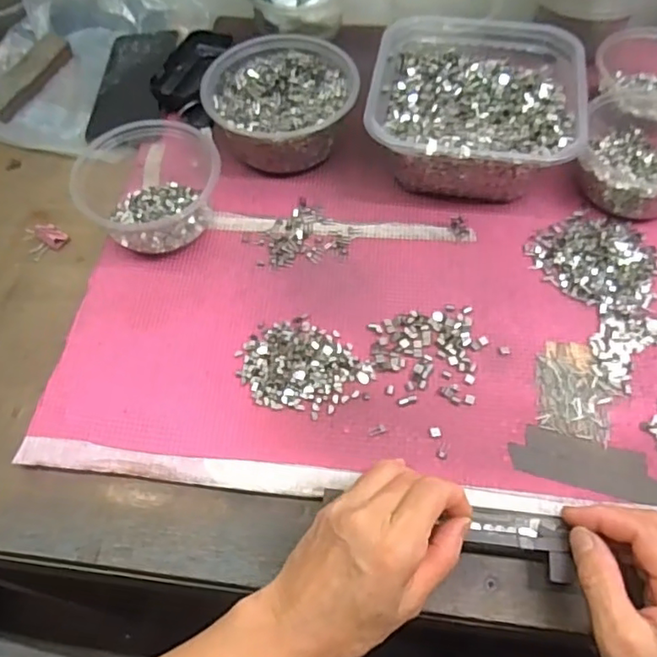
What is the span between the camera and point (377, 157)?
0.545m

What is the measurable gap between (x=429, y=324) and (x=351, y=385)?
7.8 centimetres

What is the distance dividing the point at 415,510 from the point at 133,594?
0.736 m

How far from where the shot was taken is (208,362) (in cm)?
44.9

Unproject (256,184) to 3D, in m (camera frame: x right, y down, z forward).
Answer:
(-0.065, -0.130, 0.538)

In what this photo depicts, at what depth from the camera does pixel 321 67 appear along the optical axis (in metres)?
0.553

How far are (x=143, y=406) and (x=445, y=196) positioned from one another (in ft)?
1.005

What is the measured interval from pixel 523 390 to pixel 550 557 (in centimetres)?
11.8

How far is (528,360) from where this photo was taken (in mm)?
441

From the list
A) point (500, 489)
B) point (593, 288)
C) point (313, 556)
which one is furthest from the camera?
point (593, 288)

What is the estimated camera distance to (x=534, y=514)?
0.367m

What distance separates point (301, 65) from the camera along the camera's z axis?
55.6 cm

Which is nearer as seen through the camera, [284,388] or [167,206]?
[284,388]

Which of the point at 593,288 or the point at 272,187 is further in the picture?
the point at 272,187

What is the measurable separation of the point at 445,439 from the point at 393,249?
0.170 m

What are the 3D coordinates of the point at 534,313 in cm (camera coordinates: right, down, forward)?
(16.0, -1.1, 46.3)

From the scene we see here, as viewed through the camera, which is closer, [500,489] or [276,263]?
[500,489]

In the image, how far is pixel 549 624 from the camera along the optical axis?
1.192 feet

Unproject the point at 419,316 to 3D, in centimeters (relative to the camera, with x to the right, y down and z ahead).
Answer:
(7.0, -0.9, 46.0)

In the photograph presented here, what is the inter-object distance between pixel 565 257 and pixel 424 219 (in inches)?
4.71

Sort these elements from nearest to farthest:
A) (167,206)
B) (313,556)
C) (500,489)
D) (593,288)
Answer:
(313,556), (500,489), (593,288), (167,206)

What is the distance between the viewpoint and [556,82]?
0.516 metres

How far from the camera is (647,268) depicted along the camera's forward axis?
476mm
